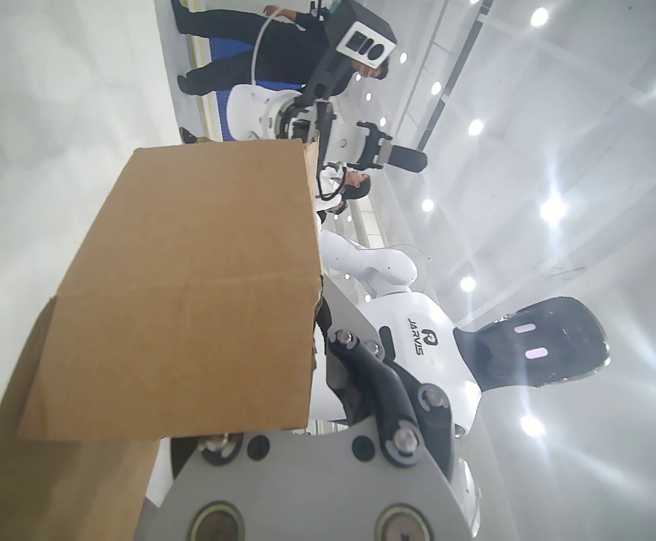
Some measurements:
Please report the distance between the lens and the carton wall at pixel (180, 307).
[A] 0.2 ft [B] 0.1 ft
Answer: A
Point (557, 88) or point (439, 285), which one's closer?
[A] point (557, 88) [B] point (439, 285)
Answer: A
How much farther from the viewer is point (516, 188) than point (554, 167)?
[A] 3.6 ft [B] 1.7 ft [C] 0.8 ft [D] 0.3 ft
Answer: B
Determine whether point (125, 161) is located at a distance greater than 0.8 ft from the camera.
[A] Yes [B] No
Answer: A
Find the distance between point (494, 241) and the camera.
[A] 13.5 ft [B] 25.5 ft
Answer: A
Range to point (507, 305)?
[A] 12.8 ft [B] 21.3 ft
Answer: A
